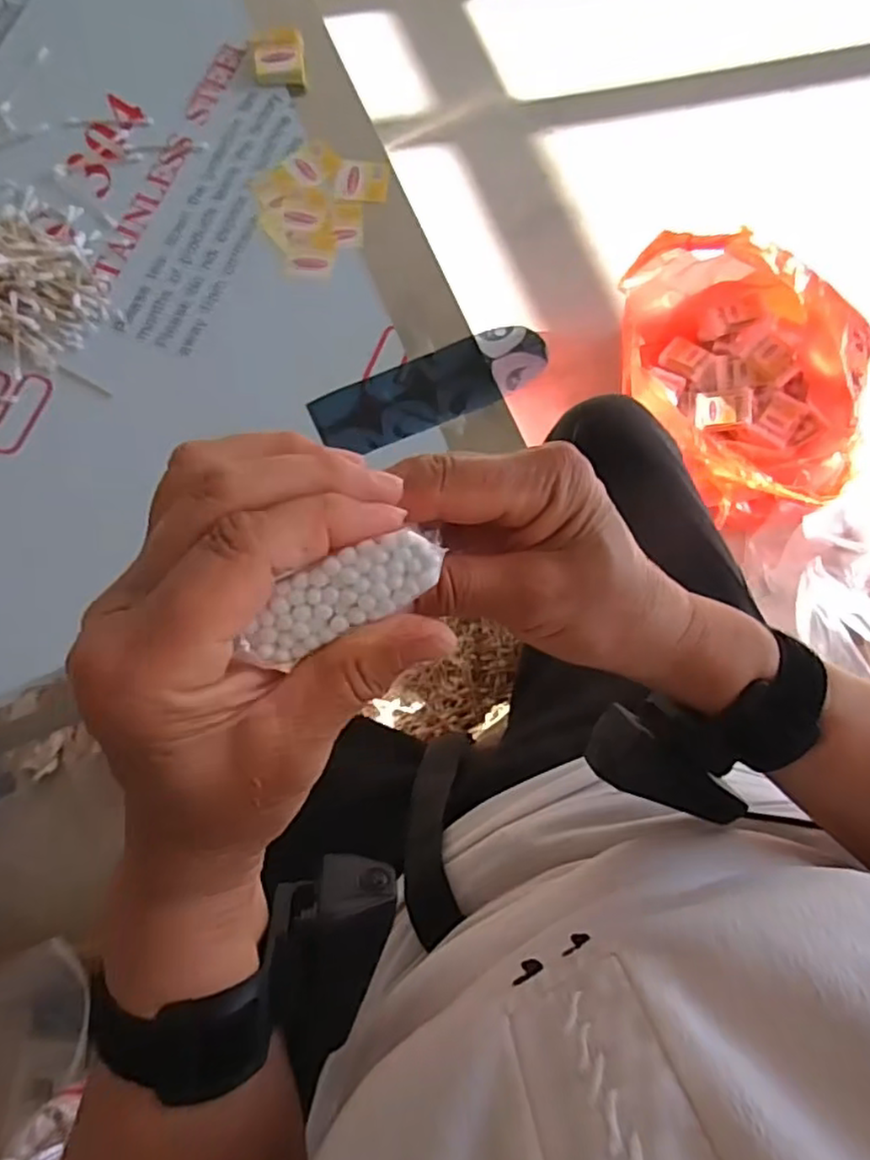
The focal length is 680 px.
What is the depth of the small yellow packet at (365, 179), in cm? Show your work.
Opposite edges: (333, 182), (388, 182)
Real span: about 4.7 cm
Span in the image = 388 - 333 = 55 px
Distance = focal length * real span / span in the image = 680 * 4.7 / 55 = 58.1 cm
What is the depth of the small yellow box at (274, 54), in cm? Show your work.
Opposite edges: (279, 28), (279, 86)
Real span: about 5.0 cm
Span in the image = 86 - 28 = 58 px
Distance = focal length * real span / span in the image = 680 * 5.0 / 58 = 58.6 cm
